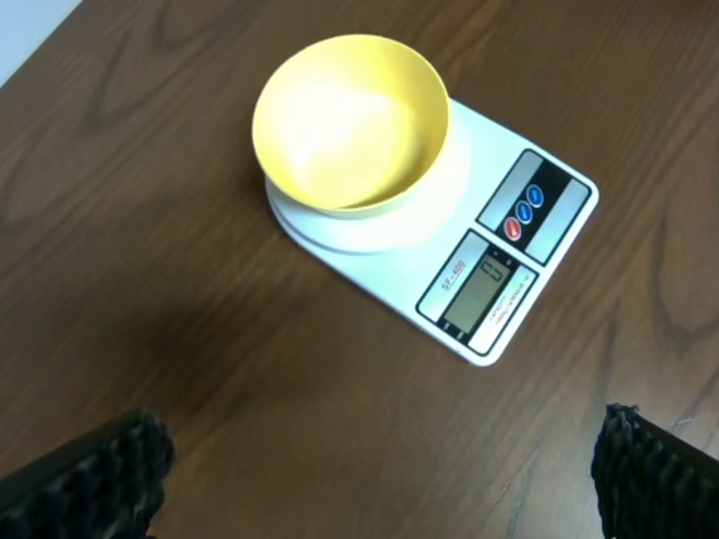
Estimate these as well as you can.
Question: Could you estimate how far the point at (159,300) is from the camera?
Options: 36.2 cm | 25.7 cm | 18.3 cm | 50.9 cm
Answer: 36.2 cm

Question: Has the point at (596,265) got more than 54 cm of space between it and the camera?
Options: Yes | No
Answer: No

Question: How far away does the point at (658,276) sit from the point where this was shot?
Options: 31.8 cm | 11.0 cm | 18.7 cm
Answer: 31.8 cm

